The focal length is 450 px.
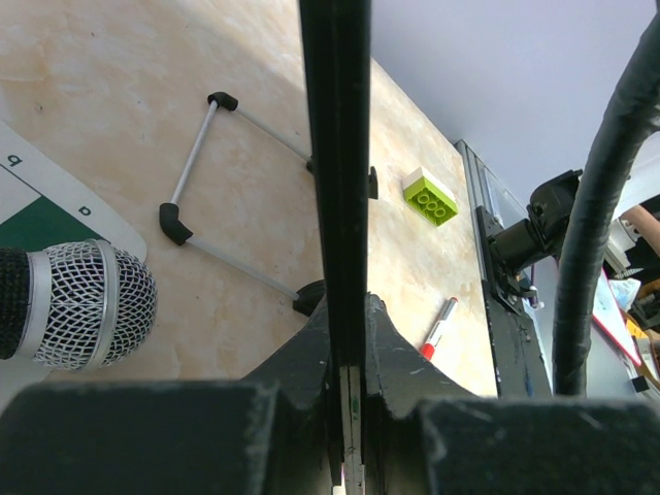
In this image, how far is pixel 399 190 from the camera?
531 millimetres

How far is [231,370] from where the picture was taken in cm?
24.5

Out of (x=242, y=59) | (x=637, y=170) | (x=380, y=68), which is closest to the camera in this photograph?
(x=242, y=59)

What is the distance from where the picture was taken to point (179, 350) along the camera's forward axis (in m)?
0.229

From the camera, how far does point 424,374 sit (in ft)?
0.279

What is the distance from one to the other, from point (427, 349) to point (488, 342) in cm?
14.8

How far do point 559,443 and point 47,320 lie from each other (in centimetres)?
16.7

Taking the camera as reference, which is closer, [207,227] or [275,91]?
[207,227]

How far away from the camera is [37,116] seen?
241 mm

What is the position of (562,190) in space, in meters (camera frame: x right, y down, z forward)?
(0.302, -0.074, 0.561)

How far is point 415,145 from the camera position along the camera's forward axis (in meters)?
0.654

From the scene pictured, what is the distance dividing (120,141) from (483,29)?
2.211 ft

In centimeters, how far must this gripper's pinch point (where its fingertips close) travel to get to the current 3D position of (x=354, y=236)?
8.4

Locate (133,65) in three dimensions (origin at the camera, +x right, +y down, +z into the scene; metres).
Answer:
(-0.136, -0.127, 0.314)

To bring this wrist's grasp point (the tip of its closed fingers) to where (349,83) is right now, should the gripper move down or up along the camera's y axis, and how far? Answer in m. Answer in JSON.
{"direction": "up", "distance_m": 0.039}

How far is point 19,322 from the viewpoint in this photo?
150 mm

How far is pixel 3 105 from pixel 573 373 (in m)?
0.276

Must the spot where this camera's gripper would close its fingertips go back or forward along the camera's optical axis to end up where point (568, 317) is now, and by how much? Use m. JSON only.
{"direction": "back", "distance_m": 0.054}

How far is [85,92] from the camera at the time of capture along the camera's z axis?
0.272 metres

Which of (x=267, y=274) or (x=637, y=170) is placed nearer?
(x=267, y=274)

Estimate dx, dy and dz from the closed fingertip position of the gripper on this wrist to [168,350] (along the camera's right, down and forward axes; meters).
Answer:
(-0.087, 0.032, 0.076)

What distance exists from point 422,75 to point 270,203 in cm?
57.3

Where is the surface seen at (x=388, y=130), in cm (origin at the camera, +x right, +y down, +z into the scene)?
(8.1, -16.0, 60.7)

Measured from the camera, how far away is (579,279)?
9.2 centimetres

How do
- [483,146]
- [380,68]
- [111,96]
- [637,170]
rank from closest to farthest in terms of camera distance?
[111,96]
[637,170]
[380,68]
[483,146]

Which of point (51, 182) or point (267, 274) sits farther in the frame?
point (267, 274)

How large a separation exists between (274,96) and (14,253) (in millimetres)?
316
